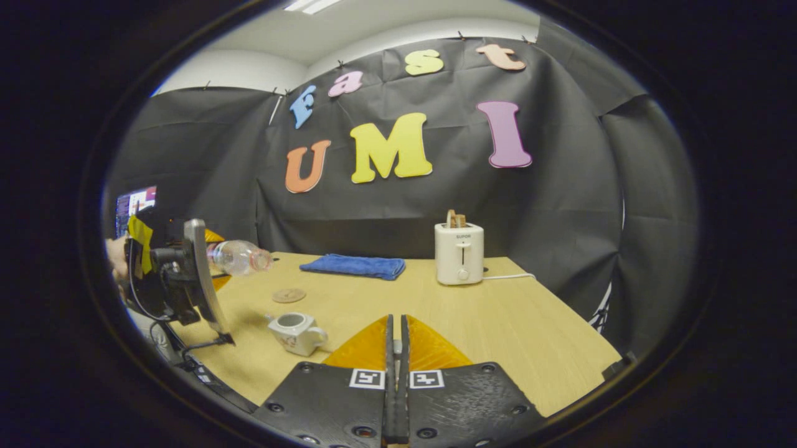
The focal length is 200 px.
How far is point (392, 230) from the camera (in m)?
0.769
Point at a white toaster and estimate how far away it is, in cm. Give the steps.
Location: (457, 240)
Edge pixels: (435, 254), (483, 254)
Span in the image = 483 − 435 = 48 px
Physical span ≈ 12.4 cm
Depth = focal length × physical span / span in the image = 200 × 12.4 / 48 = 51.7 cm
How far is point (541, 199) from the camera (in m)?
0.556
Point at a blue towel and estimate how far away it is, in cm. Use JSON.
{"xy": [383, 268], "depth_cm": 61.4}
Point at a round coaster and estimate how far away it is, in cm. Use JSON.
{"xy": [286, 296], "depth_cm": 41.6}
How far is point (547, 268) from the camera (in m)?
0.571
